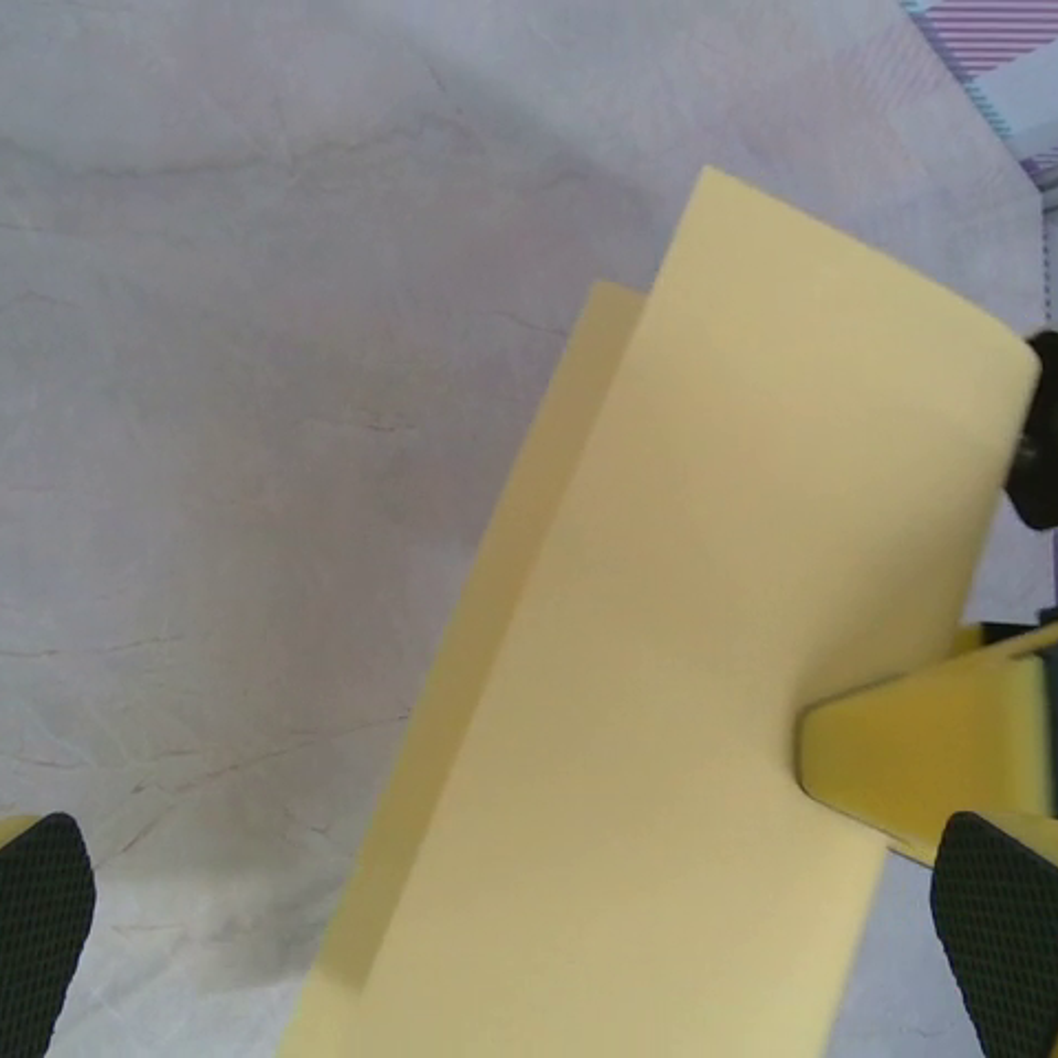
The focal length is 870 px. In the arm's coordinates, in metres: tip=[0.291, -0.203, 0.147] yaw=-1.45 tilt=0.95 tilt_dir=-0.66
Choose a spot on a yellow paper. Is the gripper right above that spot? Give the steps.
Yellow paper: pixel (624, 882)
Spot straight below the gripper: (87, 769)
Offset right in the picture: about 0.053 m
Offset up in the picture: about -0.015 m
Picture right, in the arm's axes = (cos(yaw), sin(yaw)) = (cos(-1.45), sin(-1.45)) = (0.121, -0.993)
Picture up, in the arm's axes = (-sin(yaw), cos(yaw)) = (0.993, 0.121)
Move = offset right * picture right + offset up * picture up = 0.053 * (0.121, -0.993) + (-0.015) * (0.993, 0.121) = (-0.008, -0.054) m
New position = tip + move = (0.291, -0.203) + (-0.008, -0.054) = (0.283, -0.257) m
Length of the move = sqrt((-0.008)^2 + (-0.054)^2) = 0.055 m
Lined up (within 0.02 m)? 0.055 >= 0.02, so no
